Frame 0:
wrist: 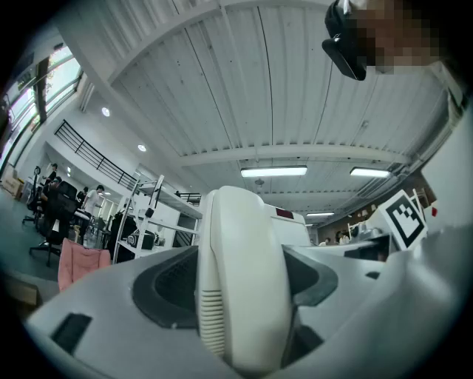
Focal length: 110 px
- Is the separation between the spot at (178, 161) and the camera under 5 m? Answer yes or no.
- yes
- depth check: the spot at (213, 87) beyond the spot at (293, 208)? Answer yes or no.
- no
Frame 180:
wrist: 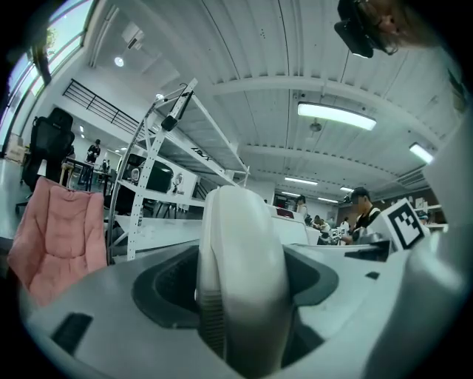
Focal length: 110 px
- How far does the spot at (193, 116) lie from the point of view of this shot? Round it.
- approximately 1.0 m
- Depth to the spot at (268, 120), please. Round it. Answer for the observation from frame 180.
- approximately 2.0 m
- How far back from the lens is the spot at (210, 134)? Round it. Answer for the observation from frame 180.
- approximately 1.2 m
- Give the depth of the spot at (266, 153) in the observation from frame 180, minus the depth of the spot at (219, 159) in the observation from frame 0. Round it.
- 1.0 m
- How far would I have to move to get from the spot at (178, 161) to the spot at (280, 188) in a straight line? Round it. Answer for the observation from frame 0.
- approximately 2.8 m
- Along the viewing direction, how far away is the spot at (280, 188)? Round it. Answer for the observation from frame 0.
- approximately 3.1 m
